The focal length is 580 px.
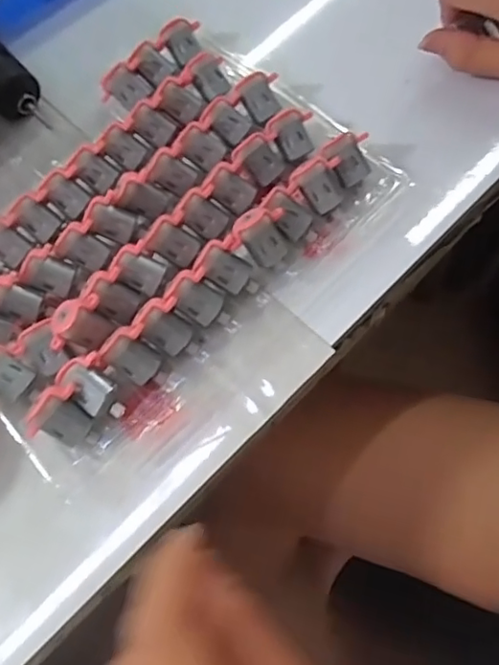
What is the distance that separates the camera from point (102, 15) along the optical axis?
1.484 feet

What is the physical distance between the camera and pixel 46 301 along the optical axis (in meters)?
0.325

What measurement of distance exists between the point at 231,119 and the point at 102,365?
0.162m

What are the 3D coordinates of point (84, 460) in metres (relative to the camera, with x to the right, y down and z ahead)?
(-0.081, 0.063, 0.288)

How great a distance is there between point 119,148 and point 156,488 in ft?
0.640

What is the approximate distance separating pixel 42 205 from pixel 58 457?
14.5cm

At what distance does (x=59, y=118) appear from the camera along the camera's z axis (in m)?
0.378

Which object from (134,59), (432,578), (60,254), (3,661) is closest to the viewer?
(3,661)

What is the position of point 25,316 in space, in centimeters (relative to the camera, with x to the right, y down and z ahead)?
(-12.1, -0.9, 31.3)

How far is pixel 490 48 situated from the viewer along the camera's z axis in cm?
32.7

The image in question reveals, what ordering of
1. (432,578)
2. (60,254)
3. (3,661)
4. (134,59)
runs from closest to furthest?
(3,661), (60,254), (134,59), (432,578)

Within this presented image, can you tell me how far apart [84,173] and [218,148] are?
3.15 inches

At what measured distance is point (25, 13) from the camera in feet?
1.377

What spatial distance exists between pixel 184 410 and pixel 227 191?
0.121 m

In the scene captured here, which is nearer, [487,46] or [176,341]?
[176,341]

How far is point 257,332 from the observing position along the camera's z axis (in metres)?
0.305

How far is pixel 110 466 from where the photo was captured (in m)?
0.286

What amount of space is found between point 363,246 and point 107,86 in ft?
0.618

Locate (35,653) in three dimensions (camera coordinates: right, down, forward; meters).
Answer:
(-0.097, 0.144, 0.267)

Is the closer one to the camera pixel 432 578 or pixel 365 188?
pixel 365 188

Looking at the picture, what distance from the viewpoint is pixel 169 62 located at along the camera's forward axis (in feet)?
1.207

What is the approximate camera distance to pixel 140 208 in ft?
1.070
